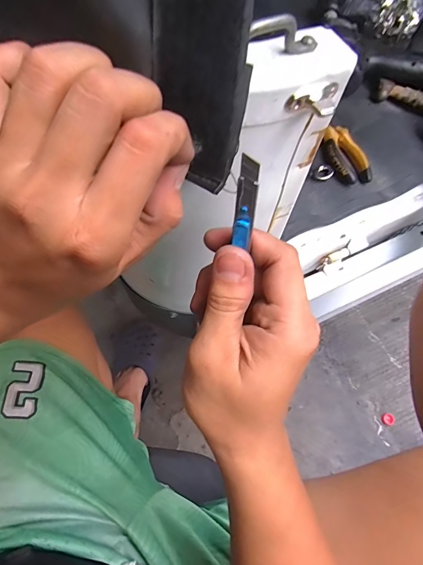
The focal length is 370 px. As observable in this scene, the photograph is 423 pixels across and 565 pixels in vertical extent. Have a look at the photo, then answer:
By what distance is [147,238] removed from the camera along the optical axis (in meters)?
0.189

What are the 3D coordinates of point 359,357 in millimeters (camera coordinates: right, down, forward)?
(493, 250, 1219)

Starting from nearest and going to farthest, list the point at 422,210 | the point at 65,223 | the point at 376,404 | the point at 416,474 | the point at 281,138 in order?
the point at 65,223 → the point at 281,138 → the point at 416,474 → the point at 422,210 → the point at 376,404

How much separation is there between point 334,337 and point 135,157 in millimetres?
1174

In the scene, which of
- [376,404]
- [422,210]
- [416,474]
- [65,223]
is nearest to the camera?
[65,223]

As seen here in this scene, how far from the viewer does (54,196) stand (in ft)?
0.449

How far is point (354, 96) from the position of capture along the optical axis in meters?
0.529

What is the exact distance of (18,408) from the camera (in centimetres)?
46.7

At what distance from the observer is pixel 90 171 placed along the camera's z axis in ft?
0.463

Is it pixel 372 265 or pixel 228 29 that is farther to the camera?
pixel 372 265

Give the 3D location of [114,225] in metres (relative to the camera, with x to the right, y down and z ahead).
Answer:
(-0.038, -0.023, 0.145)

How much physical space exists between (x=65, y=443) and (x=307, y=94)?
1.461ft

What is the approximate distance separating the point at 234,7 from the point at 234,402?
0.178m

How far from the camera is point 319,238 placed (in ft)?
1.511

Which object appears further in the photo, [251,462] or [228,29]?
[251,462]

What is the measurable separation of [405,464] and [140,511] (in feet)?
0.906

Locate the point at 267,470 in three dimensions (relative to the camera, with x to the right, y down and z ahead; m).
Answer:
(0.033, 0.111, 0.216)

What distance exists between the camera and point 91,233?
14.2 cm

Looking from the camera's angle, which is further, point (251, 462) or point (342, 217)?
point (342, 217)

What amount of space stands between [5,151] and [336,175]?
429 mm

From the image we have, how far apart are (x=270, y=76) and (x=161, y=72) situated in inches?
2.02

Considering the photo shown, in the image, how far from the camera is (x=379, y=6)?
55.2cm

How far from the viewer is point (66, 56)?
131mm
